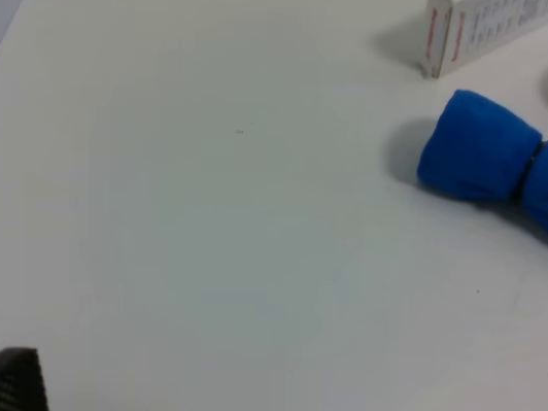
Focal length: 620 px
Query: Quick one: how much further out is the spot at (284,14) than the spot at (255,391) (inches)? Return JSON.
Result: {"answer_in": 9.9}
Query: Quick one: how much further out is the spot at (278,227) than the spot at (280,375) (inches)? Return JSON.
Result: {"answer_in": 2.9}
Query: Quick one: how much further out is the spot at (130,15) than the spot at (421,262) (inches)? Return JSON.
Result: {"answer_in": 8.1}
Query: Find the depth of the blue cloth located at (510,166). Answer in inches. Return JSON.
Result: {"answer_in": 16.4}
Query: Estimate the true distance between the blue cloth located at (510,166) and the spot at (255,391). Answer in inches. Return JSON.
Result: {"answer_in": 8.7}
